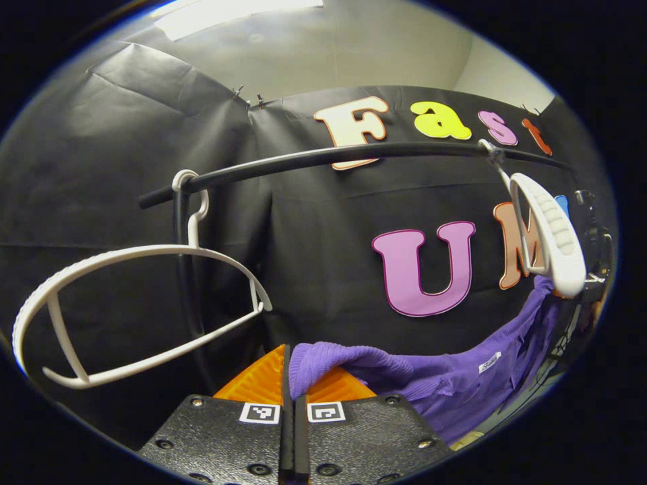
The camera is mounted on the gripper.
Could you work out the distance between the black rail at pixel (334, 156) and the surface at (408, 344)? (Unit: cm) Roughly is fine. 56 cm.
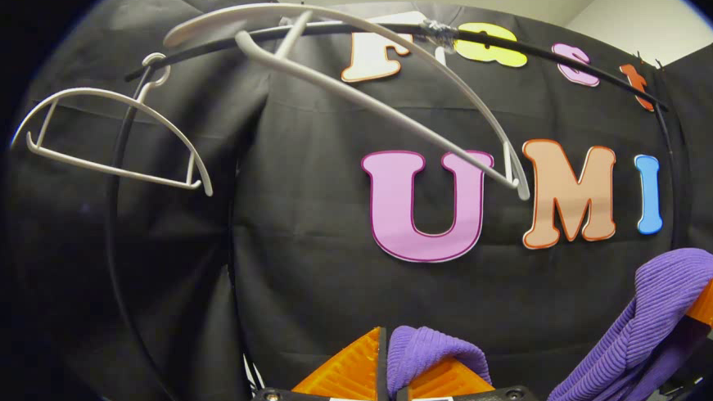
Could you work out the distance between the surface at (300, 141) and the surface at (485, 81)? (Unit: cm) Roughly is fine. 50 cm.
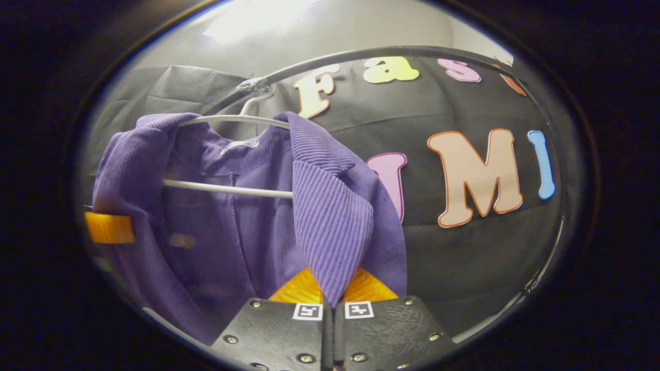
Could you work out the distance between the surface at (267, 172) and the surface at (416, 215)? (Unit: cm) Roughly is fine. 42 cm.
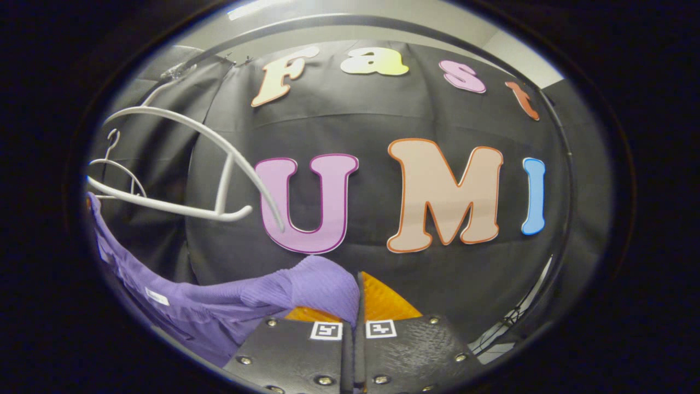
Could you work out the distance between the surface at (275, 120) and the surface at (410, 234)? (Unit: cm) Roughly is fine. 53 cm.
